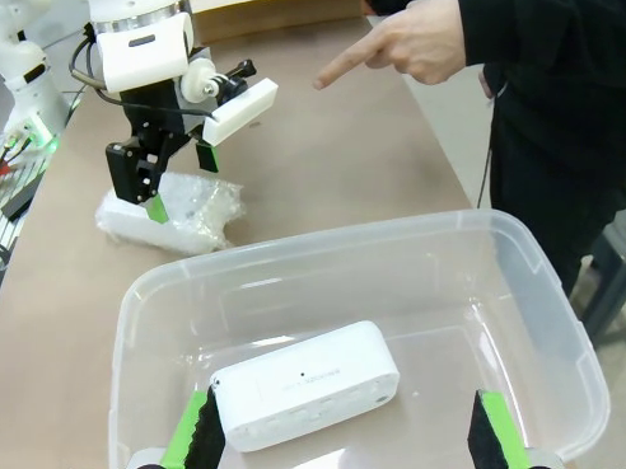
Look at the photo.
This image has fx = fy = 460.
In this image, which is closer: the spot at (214, 294) or the unwrapped clock at (306, 384)? Reply in plain English. The unwrapped clock at (306, 384) sits closer.
What's farther from the viewpoint: the bin at (526, 247) or the spot at (255, 56)? Reply in plain English. That's the spot at (255, 56).
please estimate depth for the spot at (92, 153)
Use cm. Reply in plain English. Its depth is about 68.0 cm.
Depth to the spot at (585, 295), please. Use cm. Reply in plain English. 126.4 cm, roughly.
Please compare the spot at (398, 239) and the spot at (616, 258) and say which is nearer to the camera. Reply in plain English. The spot at (398, 239).
What's the spatial distance between the unwrapped clock at (306, 384) and the spot at (616, 258)? Use cm. Reply in plain English. 109.4 cm
From the camera, how far is the spot at (356, 275)? Use cm. Reply in plain English. Its depth is about 38.7 cm.
